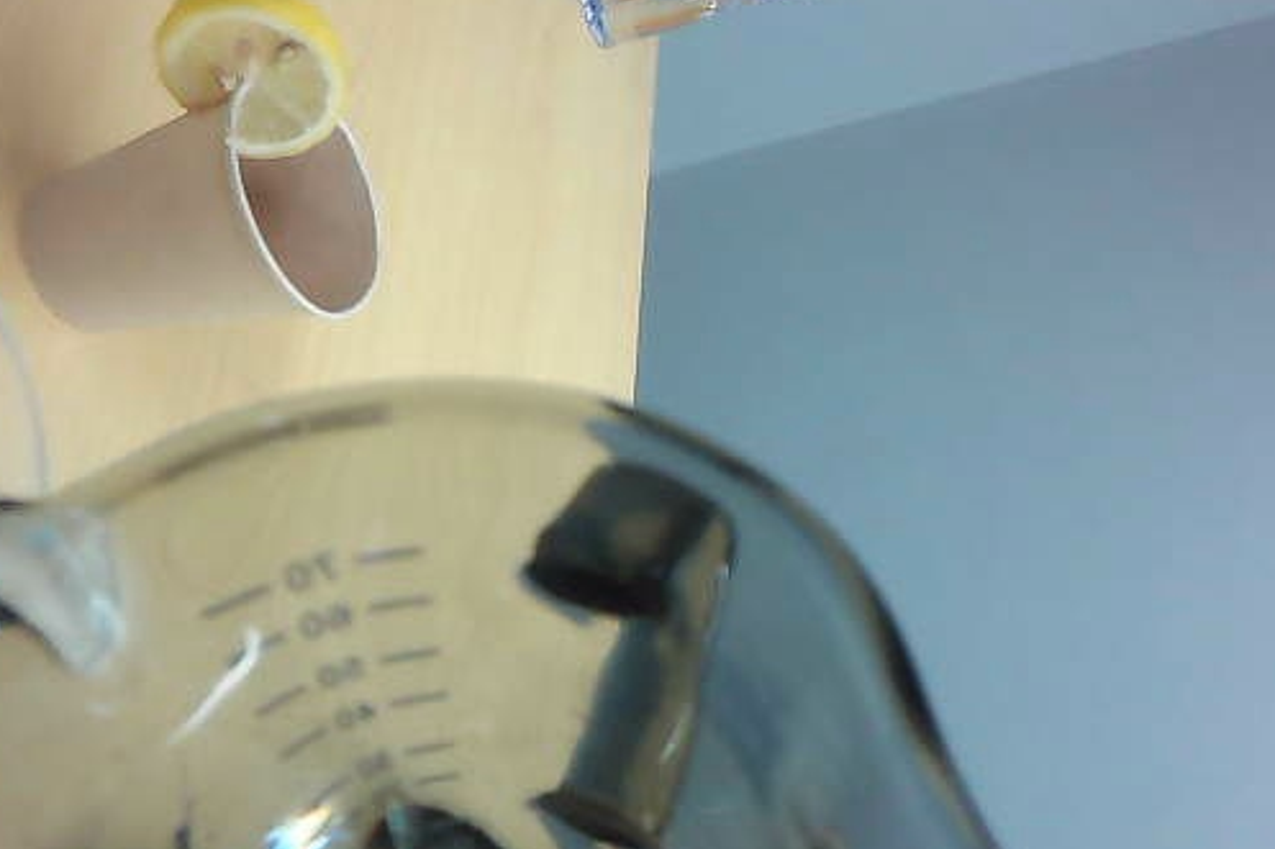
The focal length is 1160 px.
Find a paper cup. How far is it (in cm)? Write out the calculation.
Position in the image: (170, 229)
Edge pixels: (21, 227), (374, 208)
Size in the image = √((374 - 21)² + (227 - 208)²) = 354 px
Actual size ≈ 11.1 cm
Distance = focal length · actual size / size in the image = 1160 · 11.1 / 354 = 36.4 cm
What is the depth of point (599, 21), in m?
0.922
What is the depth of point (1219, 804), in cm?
162.0
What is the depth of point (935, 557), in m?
1.988
